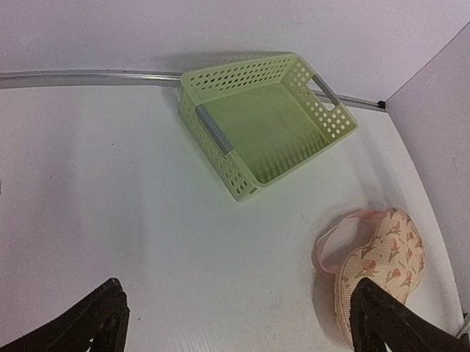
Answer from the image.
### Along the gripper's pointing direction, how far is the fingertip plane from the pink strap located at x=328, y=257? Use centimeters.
24.2

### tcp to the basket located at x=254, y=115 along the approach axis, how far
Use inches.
16.9

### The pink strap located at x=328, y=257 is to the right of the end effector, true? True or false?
true

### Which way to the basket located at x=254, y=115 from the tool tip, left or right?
right

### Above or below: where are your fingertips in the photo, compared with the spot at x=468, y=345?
above

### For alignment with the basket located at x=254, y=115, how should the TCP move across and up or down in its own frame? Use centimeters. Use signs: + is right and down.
(2.5, 4.8)

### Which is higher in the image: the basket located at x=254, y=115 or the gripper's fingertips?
the basket located at x=254, y=115

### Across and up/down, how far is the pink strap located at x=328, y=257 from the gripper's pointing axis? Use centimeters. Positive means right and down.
(14.7, 23.4)

